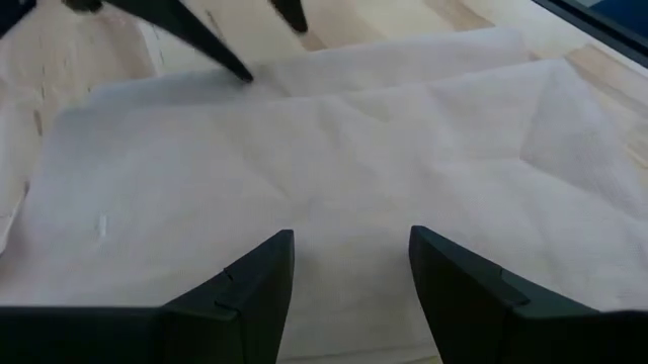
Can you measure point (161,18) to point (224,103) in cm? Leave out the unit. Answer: 5.2
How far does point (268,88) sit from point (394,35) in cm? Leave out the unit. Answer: 8.4
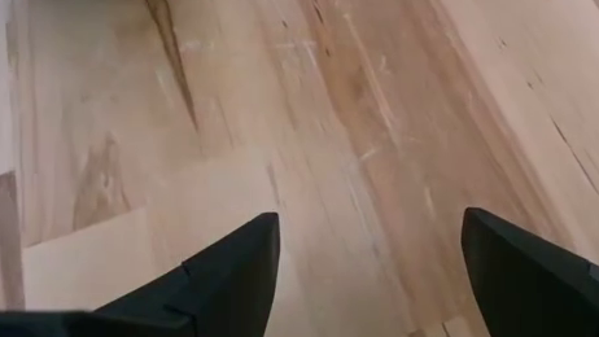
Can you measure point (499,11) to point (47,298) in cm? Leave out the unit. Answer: 18.7
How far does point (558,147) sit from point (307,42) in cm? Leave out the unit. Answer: 9.5
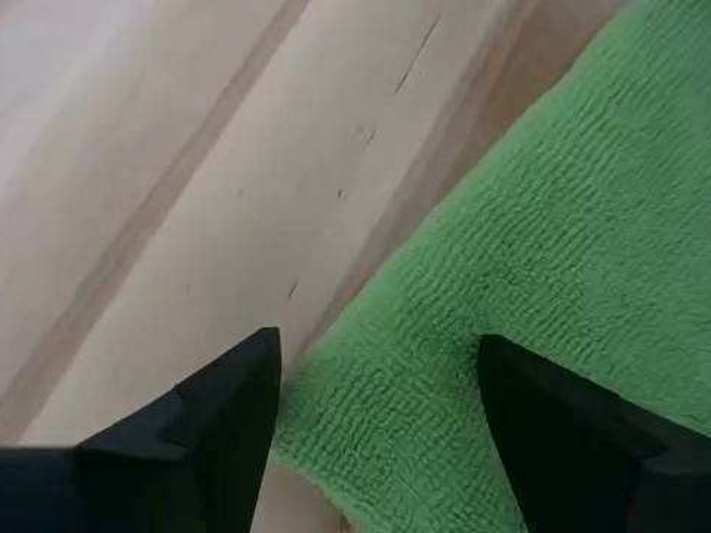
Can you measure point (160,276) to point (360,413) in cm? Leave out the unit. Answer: 6.4
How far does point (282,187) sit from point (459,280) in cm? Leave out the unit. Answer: 5.4
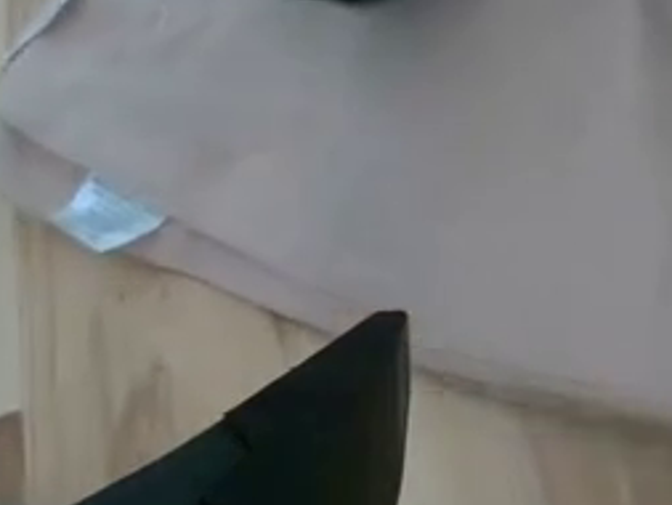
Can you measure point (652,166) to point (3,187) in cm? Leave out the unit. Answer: 18.6
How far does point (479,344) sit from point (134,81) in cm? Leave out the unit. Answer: 13.6
